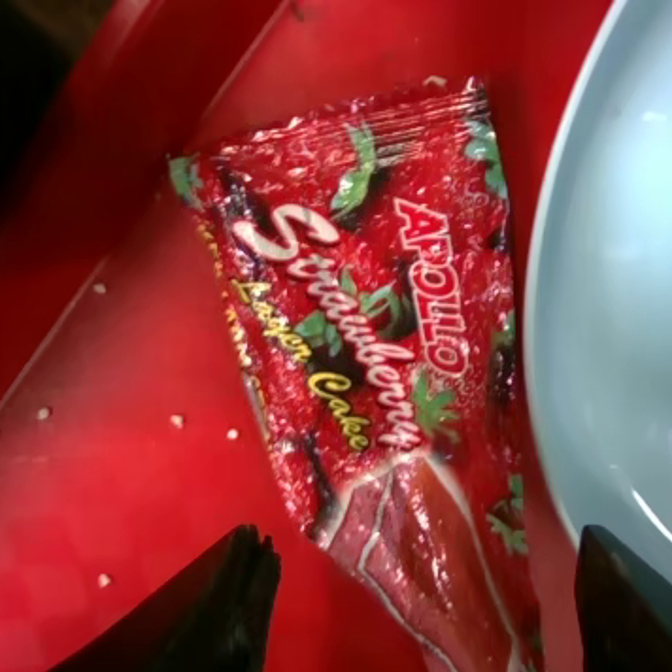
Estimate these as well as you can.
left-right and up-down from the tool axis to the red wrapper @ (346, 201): left: 0.013 m / up: 0.048 m
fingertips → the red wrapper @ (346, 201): 0.059 m
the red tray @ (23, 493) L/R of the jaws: left
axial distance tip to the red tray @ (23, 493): 0.025 m
